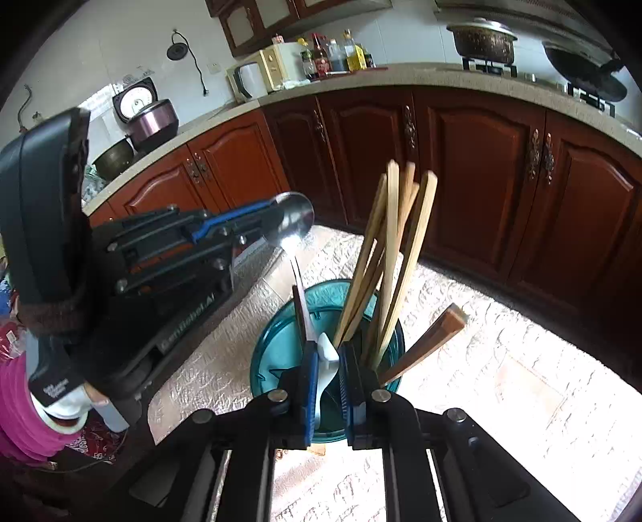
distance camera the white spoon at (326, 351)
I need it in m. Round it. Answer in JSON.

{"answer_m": 0.12}

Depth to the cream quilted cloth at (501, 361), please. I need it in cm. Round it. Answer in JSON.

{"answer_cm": 21}

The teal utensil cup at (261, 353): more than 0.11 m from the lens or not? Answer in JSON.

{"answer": true}

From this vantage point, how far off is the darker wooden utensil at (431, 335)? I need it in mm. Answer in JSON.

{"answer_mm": 96}

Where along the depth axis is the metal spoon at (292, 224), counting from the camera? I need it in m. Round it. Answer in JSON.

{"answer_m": 0.17}

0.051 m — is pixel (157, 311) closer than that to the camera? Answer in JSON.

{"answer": false}

